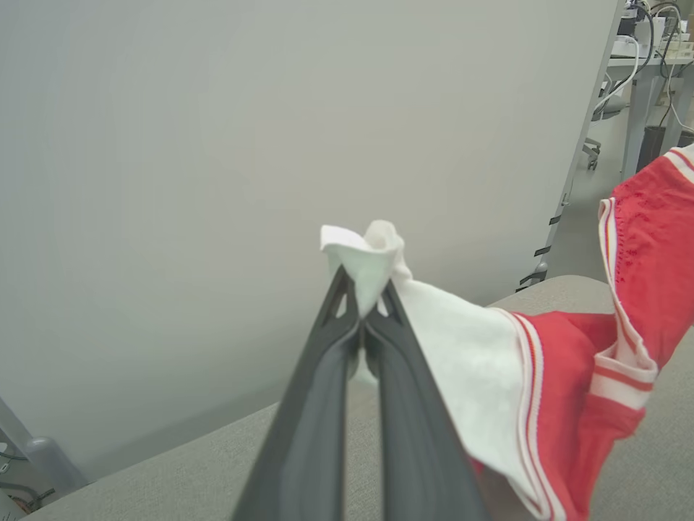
Query: Tell me the distance between the camera and the plain pale partition near (x=160, y=145).
a: 31.3 cm
b: 22.0 cm
c: 44.6 cm
Result: c
Query: Check which of the point at (x=2, y=443) and the point at (x=294, y=263) is farther from the camera.
a: the point at (x=294, y=263)
b: the point at (x=2, y=443)
Result: b
Query: From where this photo was taken, how far away is the point at (x=201, y=408)?
a: 147.9 cm
b: 675.7 cm
c: 69.2 cm
d: 316.1 cm
Result: c
Query: How far is the plain pale partition near (x=160, y=145) to the point at (x=201, y=408)?
a: 79.0 cm
b: 193.9 cm
c: 123.7 cm
d: 50.4 cm
Result: d
Query: I want to know how far the point at (x=253, y=78) is from the camera.
a: 45.2 cm
b: 31.0 cm
Result: a
Query: Say the depth of the point at (x=34, y=293).
a: 83.9 cm
b: 46.6 cm
Result: b
